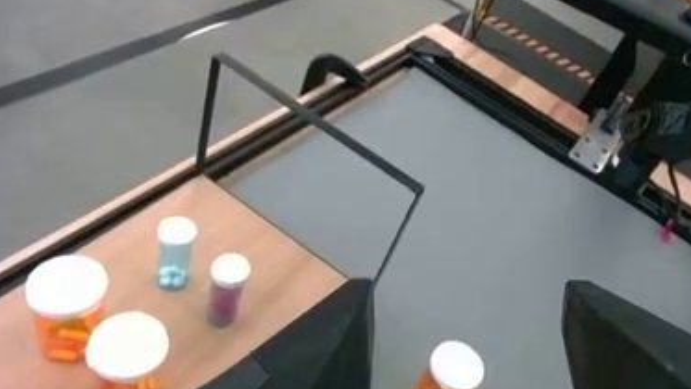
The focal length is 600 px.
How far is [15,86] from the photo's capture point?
175.3cm

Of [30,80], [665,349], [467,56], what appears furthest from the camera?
[30,80]

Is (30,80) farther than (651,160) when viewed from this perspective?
Yes

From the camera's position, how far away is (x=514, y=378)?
53.0cm

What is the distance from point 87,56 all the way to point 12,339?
1646 mm

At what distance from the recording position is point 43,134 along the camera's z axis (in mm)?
1666

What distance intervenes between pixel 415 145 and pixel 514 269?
18.9cm

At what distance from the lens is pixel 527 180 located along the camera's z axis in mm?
708

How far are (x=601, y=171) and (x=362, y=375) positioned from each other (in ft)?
2.41

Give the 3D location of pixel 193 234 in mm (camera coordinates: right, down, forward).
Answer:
(-106, 29, 442)

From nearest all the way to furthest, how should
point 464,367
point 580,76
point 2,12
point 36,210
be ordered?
point 464,367, point 36,210, point 2,12, point 580,76

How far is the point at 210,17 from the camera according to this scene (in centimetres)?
213.0

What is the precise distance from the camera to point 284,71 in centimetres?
202.4

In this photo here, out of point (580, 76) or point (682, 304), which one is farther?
point (580, 76)

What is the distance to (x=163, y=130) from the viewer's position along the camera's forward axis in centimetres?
175.2

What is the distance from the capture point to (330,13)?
2.29 meters

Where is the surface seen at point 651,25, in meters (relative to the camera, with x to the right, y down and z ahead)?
(0.487, -0.271, 0.907)

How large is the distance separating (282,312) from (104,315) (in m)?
0.12

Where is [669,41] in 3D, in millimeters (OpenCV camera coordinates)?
(515, -244, 900)

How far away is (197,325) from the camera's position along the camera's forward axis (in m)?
0.46

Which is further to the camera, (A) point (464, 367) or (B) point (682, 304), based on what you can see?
(B) point (682, 304)

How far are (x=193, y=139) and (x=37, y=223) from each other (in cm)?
45.2

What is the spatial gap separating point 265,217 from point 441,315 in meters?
0.19
